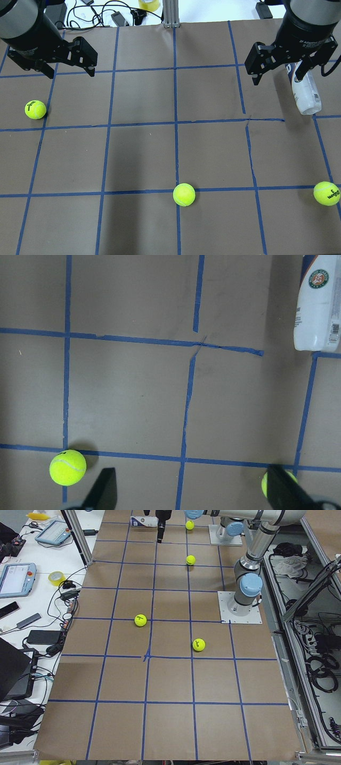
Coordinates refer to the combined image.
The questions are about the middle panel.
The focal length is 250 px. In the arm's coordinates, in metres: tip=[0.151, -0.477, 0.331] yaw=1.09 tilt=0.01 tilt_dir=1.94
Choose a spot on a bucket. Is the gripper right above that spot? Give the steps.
Bucket: pixel (319, 307)
Where the gripper would land: (177, 396)
Gap right in the picture ≈ 0.233 m
Gap up in the picture ≈ 0.152 m
Picture right, in the arm's axes = (cos(yaw), sin(yaw)) = (cos(1.09), sin(1.09)) = (0.462, 0.887)
Picture up, in the arm's axes = (-sin(yaw), cos(yaw)) = (-0.887, 0.462)
Move = gap right · picture right + gap up · picture up = 0.233 · (0.462, 0.887) + 0.152 · (-0.887, 0.462) = (-0.027, 0.277) m
Goal = tip + move = (0.151, -0.477) + (-0.027, 0.277) = (0.124, -0.200) m
Length of the move = √((-0.027)² + 0.277²) = 0.278 m
Lined up (within 0.02 m)? 0.278 ≥ 0.02, so no
